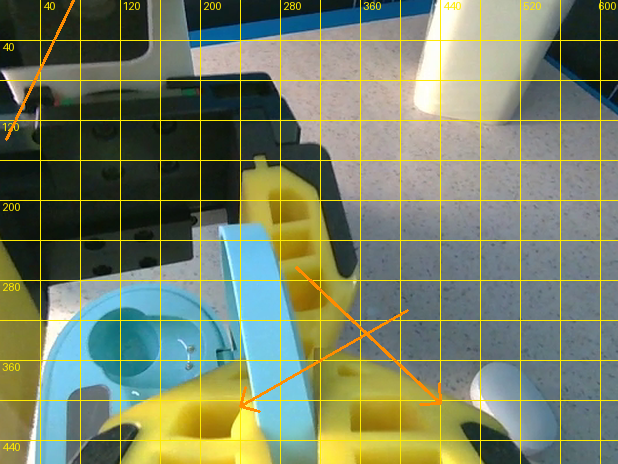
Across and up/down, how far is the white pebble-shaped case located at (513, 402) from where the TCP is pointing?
5.8 inches right and 7.2 inches down to line up with the white pebble-shaped case located at (513, 402).
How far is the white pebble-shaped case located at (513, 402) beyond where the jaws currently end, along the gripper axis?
Roughly 5.7 inches ahead of the tips.
